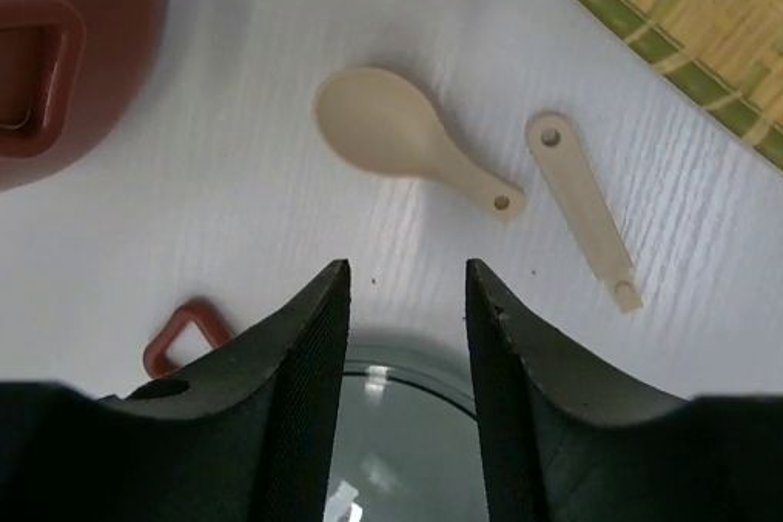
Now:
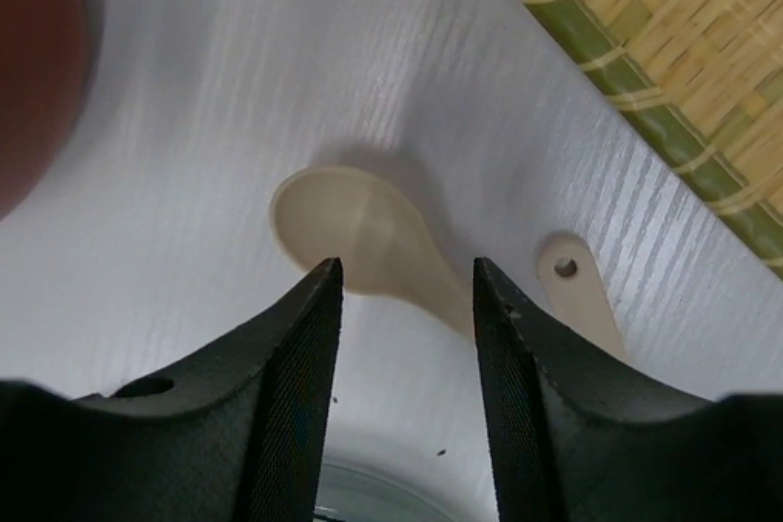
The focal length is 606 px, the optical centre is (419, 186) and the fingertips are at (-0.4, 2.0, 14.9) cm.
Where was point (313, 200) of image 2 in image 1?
[347, 98]
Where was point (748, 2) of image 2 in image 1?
out of view
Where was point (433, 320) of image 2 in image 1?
[451, 194]
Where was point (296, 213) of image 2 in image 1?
[334, 109]
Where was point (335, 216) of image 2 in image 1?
[365, 110]
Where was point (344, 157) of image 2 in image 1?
[369, 57]
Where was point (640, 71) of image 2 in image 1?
out of view
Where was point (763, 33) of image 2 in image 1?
out of view
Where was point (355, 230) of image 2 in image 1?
[381, 121]
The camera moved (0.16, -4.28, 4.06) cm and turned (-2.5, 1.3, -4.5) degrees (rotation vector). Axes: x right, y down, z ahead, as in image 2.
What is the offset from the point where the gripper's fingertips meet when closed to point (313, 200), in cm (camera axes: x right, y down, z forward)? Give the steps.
Same point in image 1: (347, 98)
Lens distortion: small
Corrected for the turn = (347, 98) rotated by (2.5, -1.3, 4.5) degrees = (341, 65)
Disparity in y = 65 - 200 = -135 px
Pixels from centre = 65 - 186 = -121 px
Depth = (focal length * move down - pixels from centre * move ahead) / disparity = (606 * (-4.28) - (-121) * 4.06) / (-135) = (-2593.68 - (-491.26)) / (-135) = -2102.42 / (-135) = 15.6 cm
Right of the camera = (x - centre x) * depth / focal length = (313 - 419) * 15.6 / 606 = -2.7 cm
Down from the camera = (y - centre y) * depth / focal length = (200 - 186) * 15.6 / 606 = 0.4 cm
Offset = (right, down, depth) - fingertips = (-2.7, 0.4, 15.6) - (-0.4, 2.0, 14.9) = (-2.3, -1.6, 0.7) cm
Between the fingers? no
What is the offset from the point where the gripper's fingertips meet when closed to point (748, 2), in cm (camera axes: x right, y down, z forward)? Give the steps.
Same point in image 1: out of view, so can't triangulate
Depth: about 13.0 cm
Right of the camera: about 7.2 cm
Down from the camera: about -4.0 cm
Offset = (right, down, depth) - fingertips = (7.2, -4.0, 13.0) - (-0.4, 2.0, 14.9) = (7.6, -6.0, -1.9) cm
Between the fingers? no
